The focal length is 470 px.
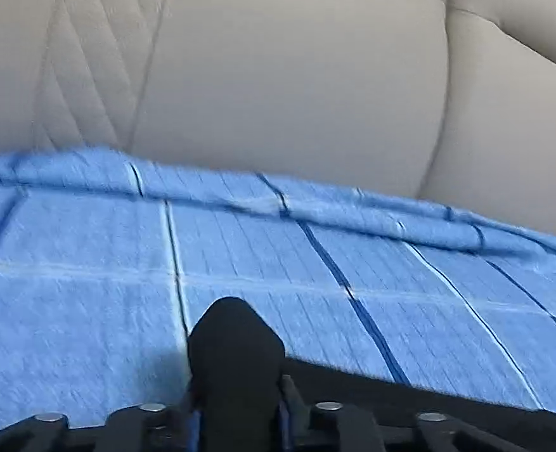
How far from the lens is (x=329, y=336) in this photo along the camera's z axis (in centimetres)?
23.8

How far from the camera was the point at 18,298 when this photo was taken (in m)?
0.195

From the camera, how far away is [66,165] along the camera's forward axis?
0.322 metres

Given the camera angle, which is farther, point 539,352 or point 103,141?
point 103,141

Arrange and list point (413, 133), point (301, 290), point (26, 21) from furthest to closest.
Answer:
point (413, 133)
point (26, 21)
point (301, 290)

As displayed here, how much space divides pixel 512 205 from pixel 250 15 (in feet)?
1.121

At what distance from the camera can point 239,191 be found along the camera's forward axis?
349 mm

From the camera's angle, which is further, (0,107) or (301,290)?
(0,107)

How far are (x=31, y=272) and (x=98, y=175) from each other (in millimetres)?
120

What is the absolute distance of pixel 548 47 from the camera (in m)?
0.484

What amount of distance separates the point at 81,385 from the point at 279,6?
32.9 cm

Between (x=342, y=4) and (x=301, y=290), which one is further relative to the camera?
(x=342, y=4)

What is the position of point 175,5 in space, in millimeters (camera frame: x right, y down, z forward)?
(-77, -176, 339)

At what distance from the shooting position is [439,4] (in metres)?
0.449

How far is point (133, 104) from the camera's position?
1.138 ft

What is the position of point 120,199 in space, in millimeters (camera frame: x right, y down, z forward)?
(-107, -19, 312)

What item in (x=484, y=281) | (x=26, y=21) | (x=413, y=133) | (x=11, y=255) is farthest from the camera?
(x=413, y=133)

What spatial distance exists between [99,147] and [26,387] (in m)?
0.234

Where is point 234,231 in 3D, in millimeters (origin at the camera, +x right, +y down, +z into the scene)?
(-29, 4, 314)

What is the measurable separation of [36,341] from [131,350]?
4.2cm

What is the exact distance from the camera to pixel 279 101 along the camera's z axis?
384 mm

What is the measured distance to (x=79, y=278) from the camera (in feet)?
0.728

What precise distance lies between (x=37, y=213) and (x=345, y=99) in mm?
271
